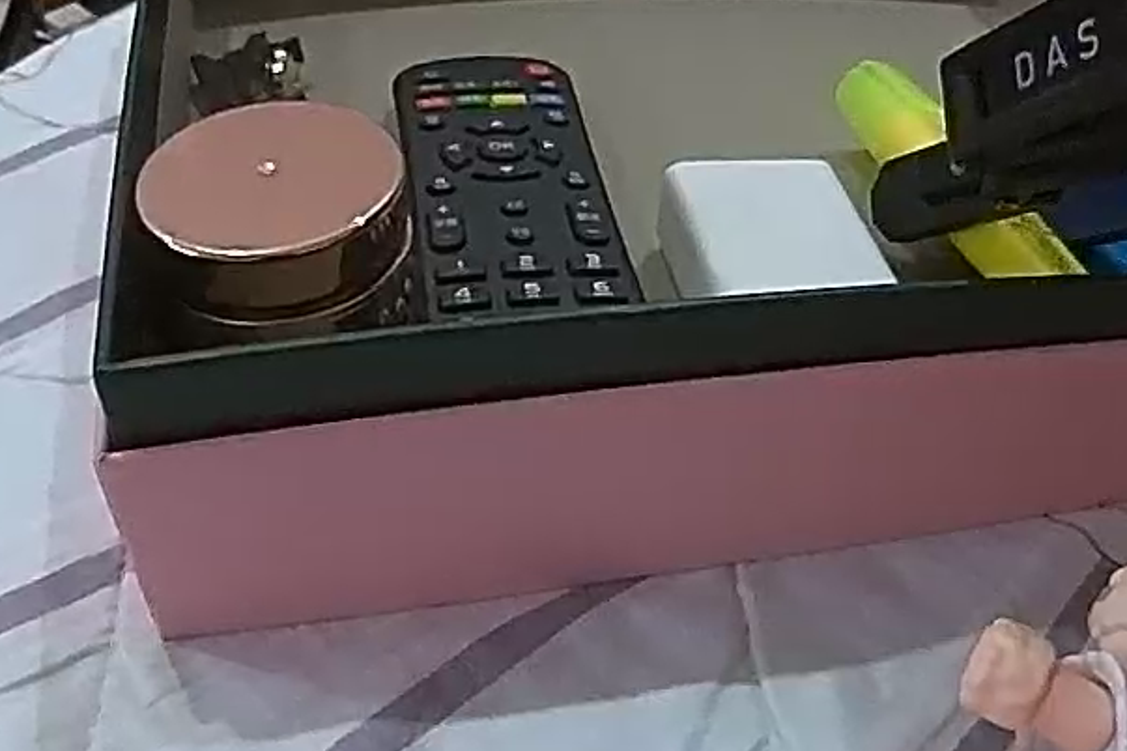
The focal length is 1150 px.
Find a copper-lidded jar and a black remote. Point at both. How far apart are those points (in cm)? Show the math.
Copper-lidded jar: pixel (277, 210), depth ≈ 17.3 cm
Black remote: pixel (514, 226), depth ≈ 22.8 cm
Offset across the image ≈ 4.1 cm
Depth offset = 22.8 - 17.3 = 5.5 cm
Straight-line distance = √(offset across the image² + depth offset²) = √(4.1² + 5.5²) = 6.9 cm
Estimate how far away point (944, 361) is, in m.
0.17
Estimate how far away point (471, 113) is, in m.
0.26
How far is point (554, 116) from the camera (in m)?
0.26
